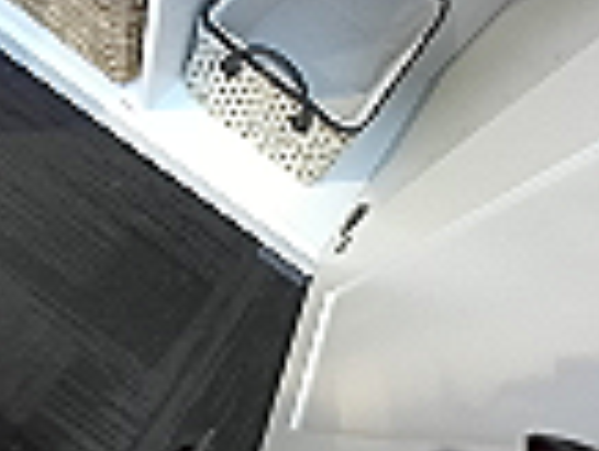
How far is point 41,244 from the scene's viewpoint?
2.500 feet

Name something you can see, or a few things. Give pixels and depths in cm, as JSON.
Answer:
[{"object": "white-lined basket", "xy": [321, 52], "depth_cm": 90.0}]

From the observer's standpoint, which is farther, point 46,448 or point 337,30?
point 337,30

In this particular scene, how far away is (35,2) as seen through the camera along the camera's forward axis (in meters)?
0.74

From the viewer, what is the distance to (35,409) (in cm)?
69.0

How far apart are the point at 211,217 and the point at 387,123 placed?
1.237 ft

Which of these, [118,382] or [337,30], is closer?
[118,382]

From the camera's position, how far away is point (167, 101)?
2.686ft

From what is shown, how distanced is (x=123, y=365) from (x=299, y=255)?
13.16 inches

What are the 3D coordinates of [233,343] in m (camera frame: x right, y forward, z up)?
(-0.111, 0.812, -0.200)

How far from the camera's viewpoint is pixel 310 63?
2.900 feet

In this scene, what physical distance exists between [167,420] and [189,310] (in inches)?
6.82

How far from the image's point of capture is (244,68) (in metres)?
0.69

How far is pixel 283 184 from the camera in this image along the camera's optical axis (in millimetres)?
841

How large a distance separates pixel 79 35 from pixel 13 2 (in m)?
0.15

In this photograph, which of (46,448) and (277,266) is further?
(277,266)

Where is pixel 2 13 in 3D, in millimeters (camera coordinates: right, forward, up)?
(-491, 783, 350)

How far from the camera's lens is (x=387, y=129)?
2.997 ft
